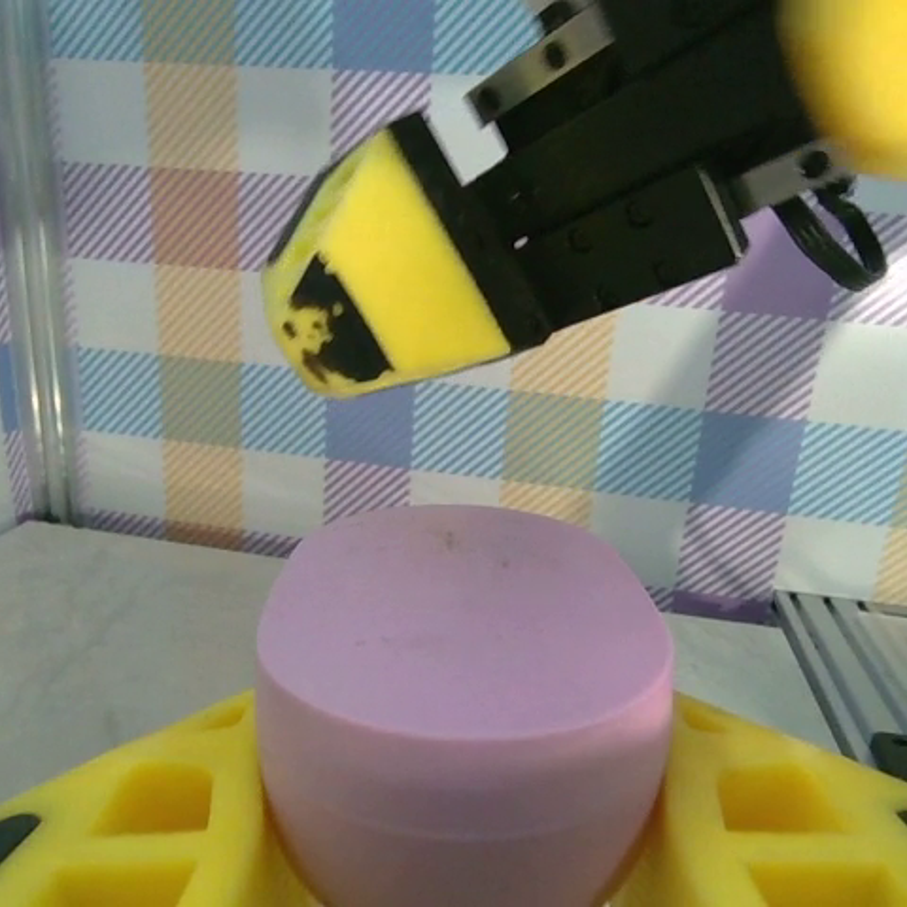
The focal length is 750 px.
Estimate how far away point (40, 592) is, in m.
0.60
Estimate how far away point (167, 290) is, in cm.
71.9
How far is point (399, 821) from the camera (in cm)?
5.4
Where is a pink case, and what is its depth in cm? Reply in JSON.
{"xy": [465, 662], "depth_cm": 6.1}
